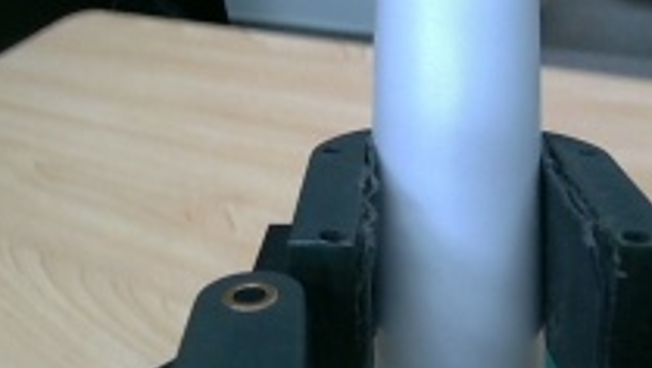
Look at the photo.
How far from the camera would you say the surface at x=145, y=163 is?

40.2 centimeters or so.

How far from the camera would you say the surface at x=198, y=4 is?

158.5 centimeters or so.

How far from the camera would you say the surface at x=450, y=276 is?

8.7 centimeters or so.

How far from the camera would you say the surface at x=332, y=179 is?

8.7 centimeters or so.

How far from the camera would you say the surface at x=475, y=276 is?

8.7 centimeters or so.

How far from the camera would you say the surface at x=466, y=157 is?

8.8 centimeters or so.

